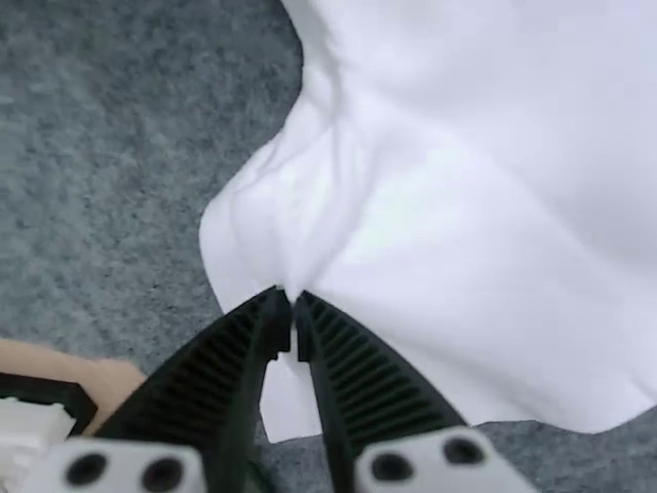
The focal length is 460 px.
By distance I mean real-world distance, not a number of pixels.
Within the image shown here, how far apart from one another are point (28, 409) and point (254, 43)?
13.7 centimetres

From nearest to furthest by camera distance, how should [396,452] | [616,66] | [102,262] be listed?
1. [396,452]
2. [616,66]
3. [102,262]

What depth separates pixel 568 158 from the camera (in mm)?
117

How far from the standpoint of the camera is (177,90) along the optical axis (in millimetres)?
113

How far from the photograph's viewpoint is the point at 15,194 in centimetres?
12.8

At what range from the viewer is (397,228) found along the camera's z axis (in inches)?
4.81

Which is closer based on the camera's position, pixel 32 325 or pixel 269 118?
pixel 269 118

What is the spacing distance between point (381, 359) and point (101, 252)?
0.285 feet

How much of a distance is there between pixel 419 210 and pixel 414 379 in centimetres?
4.5

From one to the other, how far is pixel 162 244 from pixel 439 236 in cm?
7.7

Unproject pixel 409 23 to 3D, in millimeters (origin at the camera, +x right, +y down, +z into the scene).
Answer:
(19, -47, 103)

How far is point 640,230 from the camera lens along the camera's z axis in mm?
124

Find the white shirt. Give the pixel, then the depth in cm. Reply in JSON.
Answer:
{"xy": [493, 204], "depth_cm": 12.1}

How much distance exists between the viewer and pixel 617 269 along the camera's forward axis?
12.8 cm

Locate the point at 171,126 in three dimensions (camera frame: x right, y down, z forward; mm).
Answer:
(-38, -28, 117)

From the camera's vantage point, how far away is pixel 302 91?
0.11 m

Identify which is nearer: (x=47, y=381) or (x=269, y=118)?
(x=269, y=118)

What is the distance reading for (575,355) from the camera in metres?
0.14
